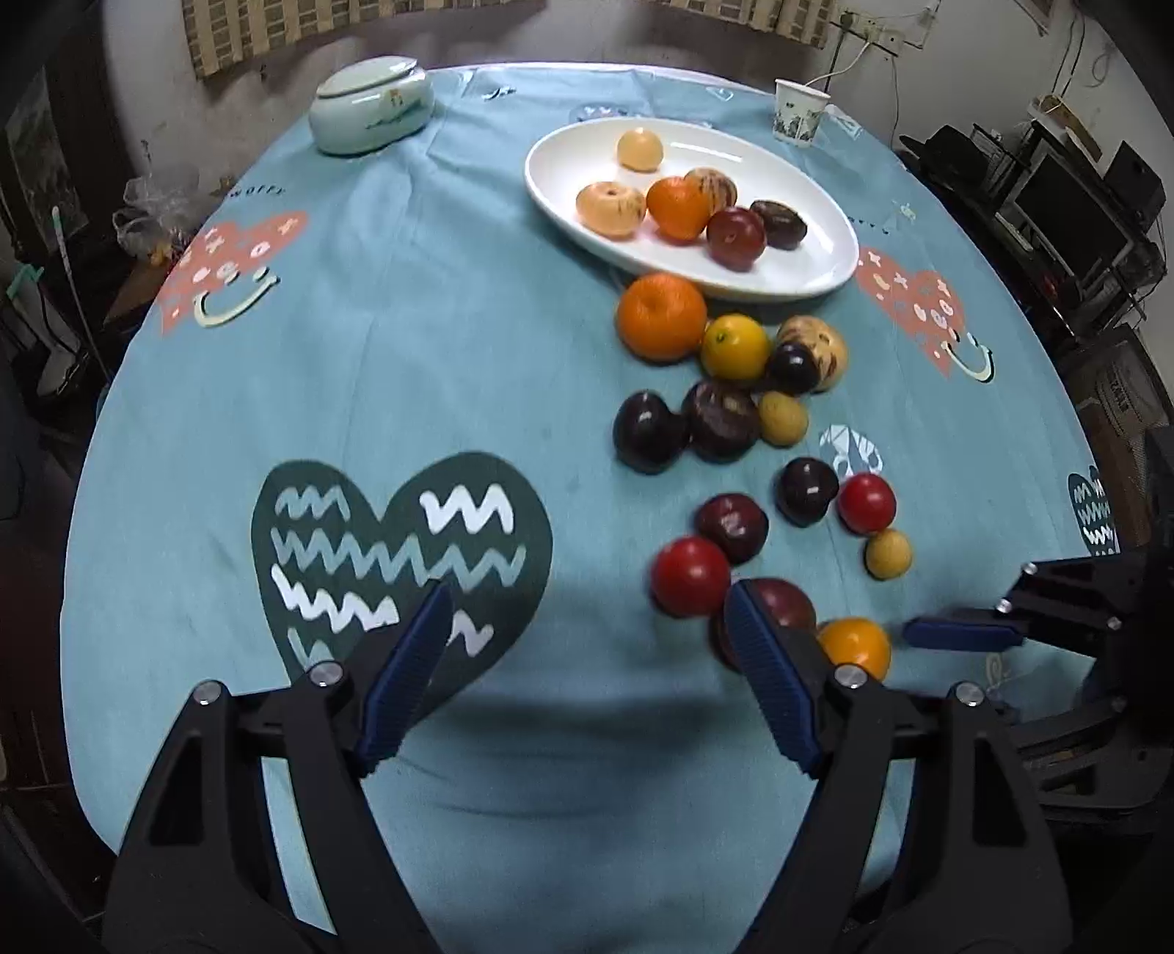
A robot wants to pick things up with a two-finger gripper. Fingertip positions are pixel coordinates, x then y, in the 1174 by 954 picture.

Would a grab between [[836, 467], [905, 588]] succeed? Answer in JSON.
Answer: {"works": true}

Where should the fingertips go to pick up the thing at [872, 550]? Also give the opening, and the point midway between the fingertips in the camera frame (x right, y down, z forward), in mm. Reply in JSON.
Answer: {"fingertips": [[836, 552], [899, 507]], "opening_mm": 56, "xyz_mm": [144, 32, 195]}

